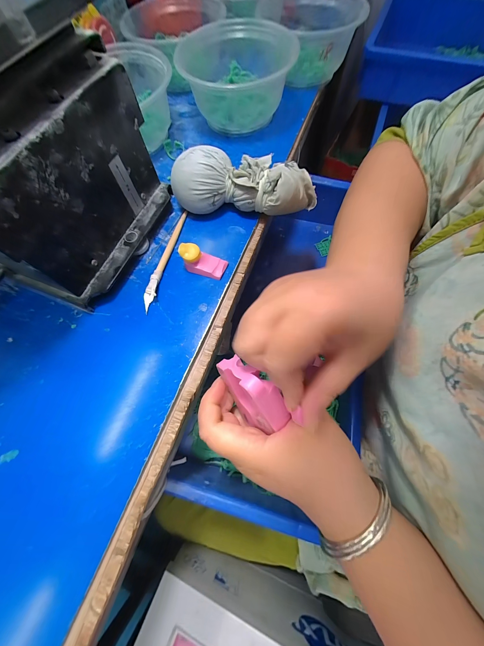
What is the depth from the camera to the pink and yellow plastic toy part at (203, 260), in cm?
21.8
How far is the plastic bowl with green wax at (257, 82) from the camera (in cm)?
29.3
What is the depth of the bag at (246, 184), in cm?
23.2
